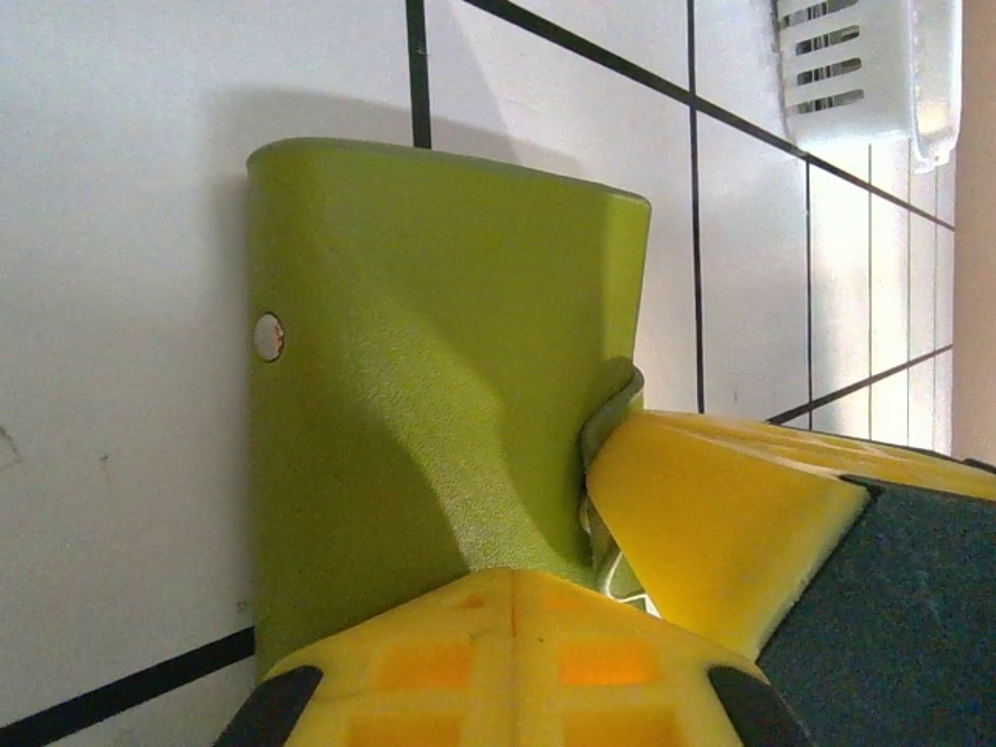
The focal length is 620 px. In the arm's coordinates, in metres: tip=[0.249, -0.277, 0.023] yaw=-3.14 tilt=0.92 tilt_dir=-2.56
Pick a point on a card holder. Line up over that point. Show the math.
Card holder: at (419, 374)
Going straight down, the gripper lands at: (427, 575)
Gap right in the image ≈ -0.015 m
Gap up in the image ≈ 0.034 m
Image right, in the arm's axes = (cos(yaw), sin(yaw)) = (cos(-3.14), sin(-3.14)) = (-1.000, -0.002)
Image up, in the arm's axes = (-sin(yaw), cos(yaw)) = (0.002, -1.000)
Move = gap right · image right + gap up · image up = -0.015 · (-1.000, -0.002) + 0.034 · (0.002, -1.000) = (0.015, -0.034) m
Goal = tip + move = (0.249, -0.277) + (0.015, -0.034) = (0.264, -0.311) m
Distance to move = √(0.015² + (-0.034)²) = 0.037 m
Lined up to begin with (within 0.02 m)? 0.037 ≥ 0.02, so no
